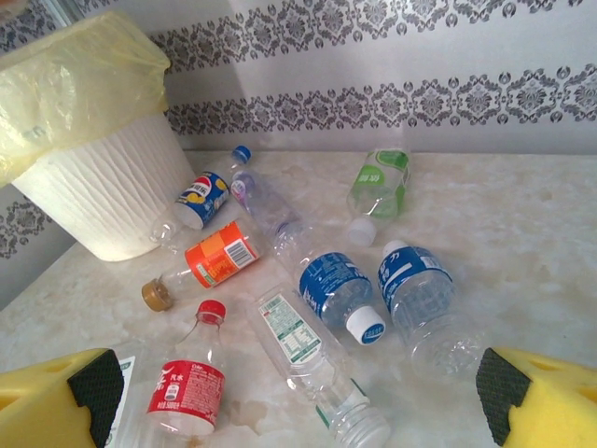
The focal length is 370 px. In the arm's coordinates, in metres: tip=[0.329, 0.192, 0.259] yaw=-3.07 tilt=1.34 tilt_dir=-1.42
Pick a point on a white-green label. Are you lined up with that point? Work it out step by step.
White-green label: at (308, 341)
Going straight down, the gripper lands: below the picture
Offset right in the picture: about -0.051 m
Offset up in the picture: about 0.131 m
Picture right, in the arm's axes = (cos(yaw), sin(yaw)) = (cos(-3.07), sin(-3.07)) = (-0.997, -0.072)
Picture up, in the arm's axes = (-sin(yaw), cos(yaw)) = (0.072, -0.997)
Move = offset right * picture right + offset up * picture up = -0.051 * (-0.997, -0.072) + 0.131 * (0.072, -0.997) = (0.060, -0.127) m
Target = tip + move = (0.329, 0.192) + (0.060, -0.127) = (0.389, 0.065) m
Length of the move = sqrt(0.060^2 + (-0.127)^2) = 0.140 m
Lined up (within 0.02 m)? 0.140 >= 0.02, so no
